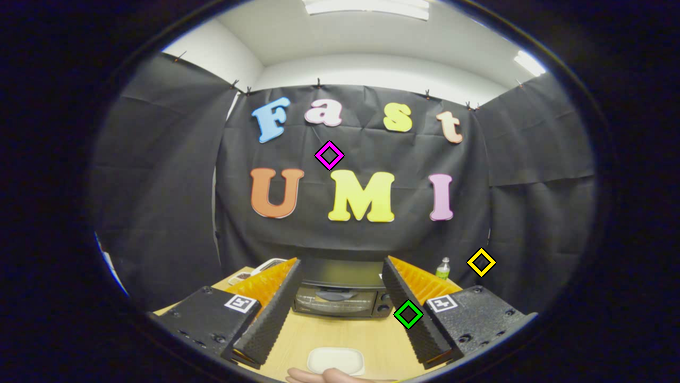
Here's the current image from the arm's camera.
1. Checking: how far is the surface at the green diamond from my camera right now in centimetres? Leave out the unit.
7.4
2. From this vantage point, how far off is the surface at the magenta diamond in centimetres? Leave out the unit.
94.0
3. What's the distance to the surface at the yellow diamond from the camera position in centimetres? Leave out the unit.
83.0
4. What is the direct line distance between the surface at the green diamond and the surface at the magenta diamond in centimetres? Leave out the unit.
94.3
